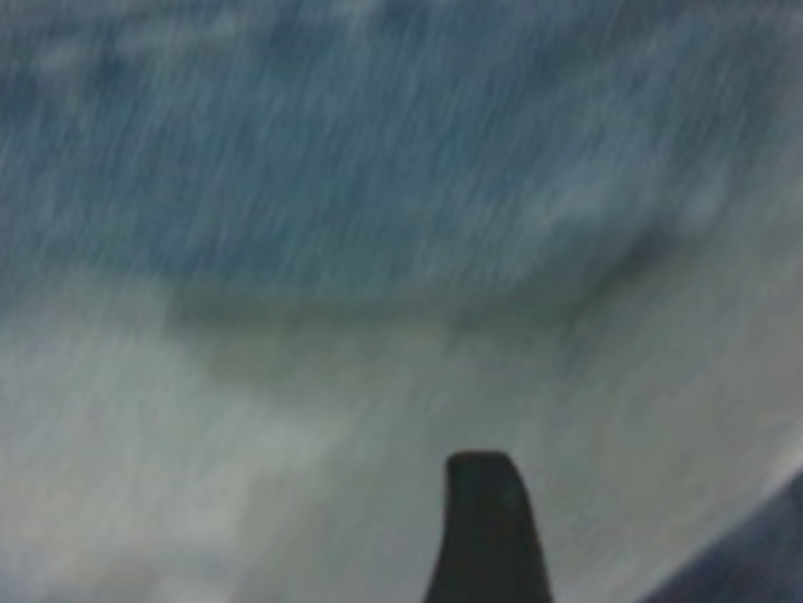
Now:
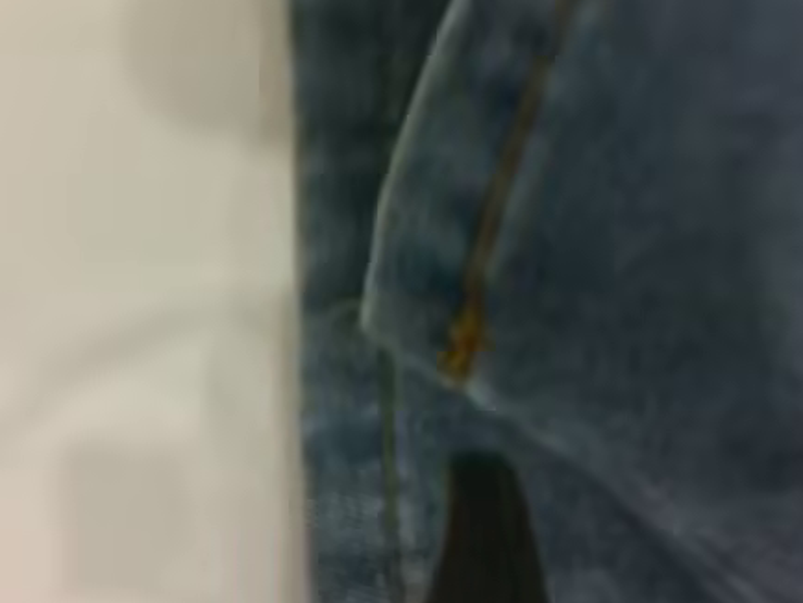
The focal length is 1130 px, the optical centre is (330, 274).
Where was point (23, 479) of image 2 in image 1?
out of view
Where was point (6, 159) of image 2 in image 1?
out of view
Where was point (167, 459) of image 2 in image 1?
out of view
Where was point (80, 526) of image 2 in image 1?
out of view
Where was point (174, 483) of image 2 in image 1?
out of view
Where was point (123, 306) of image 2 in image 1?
out of view
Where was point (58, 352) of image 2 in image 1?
out of view
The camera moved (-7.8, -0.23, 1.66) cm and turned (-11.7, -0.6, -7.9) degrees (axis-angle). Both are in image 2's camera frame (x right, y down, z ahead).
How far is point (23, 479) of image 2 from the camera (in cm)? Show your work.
In image 1: out of view, so can't triangulate
Depth ≈ 15.9 cm
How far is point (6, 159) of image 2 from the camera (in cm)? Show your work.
In image 1: out of view, so can't triangulate
Depth ≈ 16.0 cm
